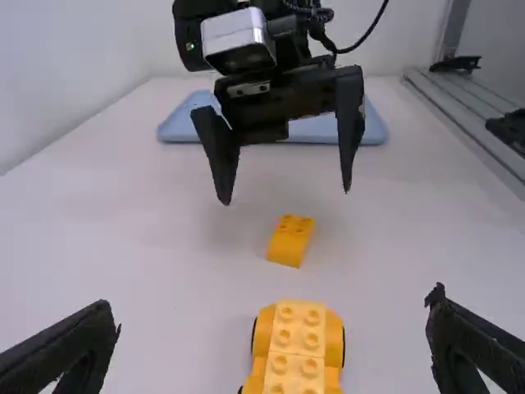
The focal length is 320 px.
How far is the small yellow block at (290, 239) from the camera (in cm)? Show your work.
Real size ≈ 3.4 cm
Opposite edges: (273, 233), (307, 245)
Size in the image = √((307 - 273)² + (245 - 233)²) = 36 px
Depth = focal length × real size / size in the image = 320 × 3.4 / 36 = 30.2 cm
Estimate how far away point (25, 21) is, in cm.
49.8
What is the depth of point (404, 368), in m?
0.211
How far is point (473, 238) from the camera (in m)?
0.317
